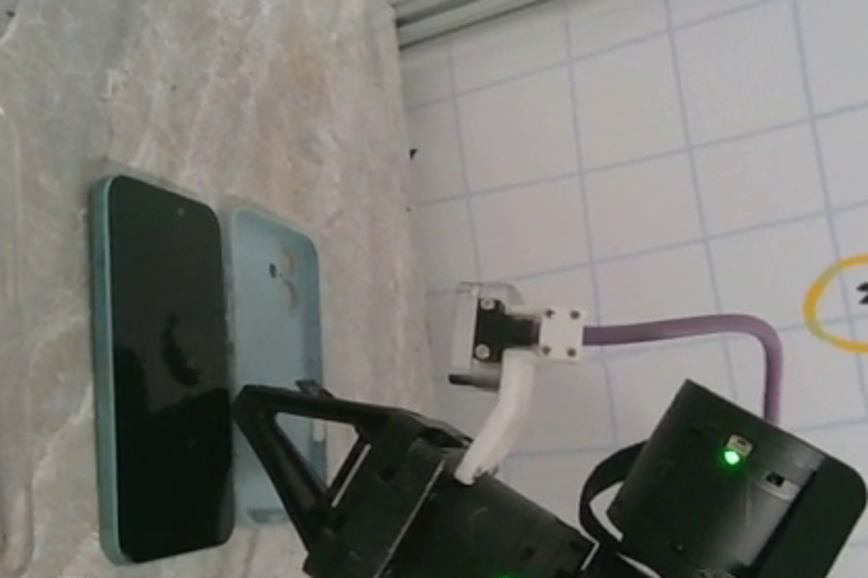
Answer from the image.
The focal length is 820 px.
Which half of the frame is the better place to drop a tool that must not touch the phone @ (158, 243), left or right?
=> right
Is the phone closer to the image's left edge than to its right edge?
=> yes
